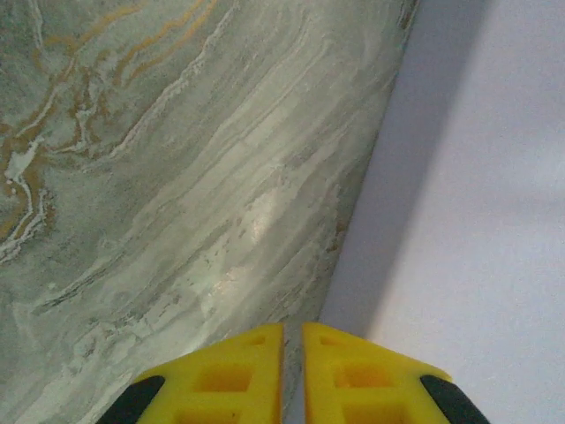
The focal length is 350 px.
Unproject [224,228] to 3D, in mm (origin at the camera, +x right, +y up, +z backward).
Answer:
(-18, -5, -103)

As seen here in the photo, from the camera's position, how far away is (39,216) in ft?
0.270

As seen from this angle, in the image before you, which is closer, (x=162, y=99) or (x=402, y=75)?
(x=162, y=99)

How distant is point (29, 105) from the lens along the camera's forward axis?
2.94 inches

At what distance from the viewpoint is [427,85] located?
10.6 centimetres

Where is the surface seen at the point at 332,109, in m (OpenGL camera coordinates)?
(0.014, 0.031, -0.104)

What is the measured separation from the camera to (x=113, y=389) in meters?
0.106

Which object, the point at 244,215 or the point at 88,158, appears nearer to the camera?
the point at 88,158

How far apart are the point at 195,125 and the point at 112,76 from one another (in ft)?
0.071

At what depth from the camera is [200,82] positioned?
3.43 inches

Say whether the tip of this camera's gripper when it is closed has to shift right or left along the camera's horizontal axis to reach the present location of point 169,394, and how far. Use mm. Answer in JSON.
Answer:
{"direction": "left", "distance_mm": 21}

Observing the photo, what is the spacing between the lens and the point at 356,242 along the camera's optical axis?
0.392 ft

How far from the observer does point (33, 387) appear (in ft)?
0.313

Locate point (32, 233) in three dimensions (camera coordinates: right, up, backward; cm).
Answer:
(-6.2, -0.5, -8.3)

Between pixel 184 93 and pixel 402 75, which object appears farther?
pixel 402 75

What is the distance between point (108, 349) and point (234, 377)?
2.02 inches

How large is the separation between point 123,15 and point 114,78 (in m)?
0.014

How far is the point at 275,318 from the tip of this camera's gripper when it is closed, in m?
0.030

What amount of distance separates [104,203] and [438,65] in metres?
0.102

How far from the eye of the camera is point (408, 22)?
0.105 meters

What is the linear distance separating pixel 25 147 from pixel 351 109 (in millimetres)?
86

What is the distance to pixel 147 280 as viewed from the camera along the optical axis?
0.099m

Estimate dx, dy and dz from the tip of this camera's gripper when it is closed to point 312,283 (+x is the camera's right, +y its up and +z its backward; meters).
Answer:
(0.008, 0.010, -0.031)

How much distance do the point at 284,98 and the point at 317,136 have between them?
0.016 metres

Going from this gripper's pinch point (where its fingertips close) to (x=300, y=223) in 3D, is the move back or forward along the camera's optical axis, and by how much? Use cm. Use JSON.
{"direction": "forward", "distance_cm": 2.0}
